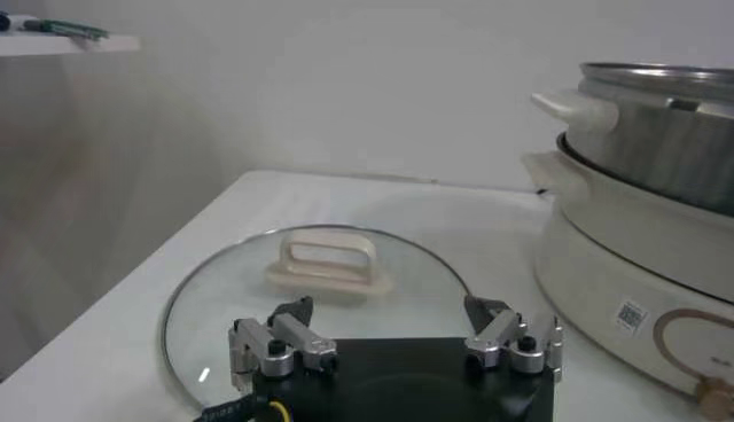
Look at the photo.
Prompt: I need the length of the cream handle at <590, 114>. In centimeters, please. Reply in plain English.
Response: Taking its longest dimension, the cream handle at <590, 114> measures about 7.5 cm.

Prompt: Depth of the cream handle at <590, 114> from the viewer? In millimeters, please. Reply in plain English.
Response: The z-distance from the camera to the cream handle at <590, 114> is 280 mm.

